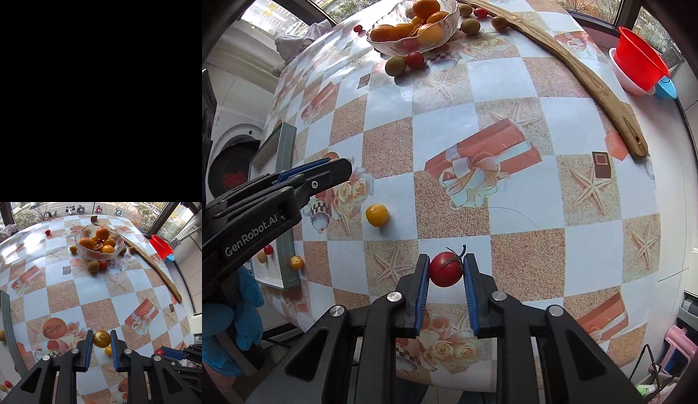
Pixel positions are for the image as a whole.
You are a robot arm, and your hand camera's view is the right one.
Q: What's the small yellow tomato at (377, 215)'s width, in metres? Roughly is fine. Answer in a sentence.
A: Side to side, the width of the small yellow tomato at (377, 215) is about 0.02 metres.
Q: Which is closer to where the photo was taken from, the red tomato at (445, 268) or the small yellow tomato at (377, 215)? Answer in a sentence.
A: Comparing the red tomato at (445, 268) and the small yellow tomato at (377, 215), the smaller distance from the camera belongs to the red tomato.
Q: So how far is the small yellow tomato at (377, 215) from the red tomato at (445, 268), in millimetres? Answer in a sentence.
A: The small yellow tomato at (377, 215) and the red tomato at (445, 268) sit about 93 millimetres from each other.
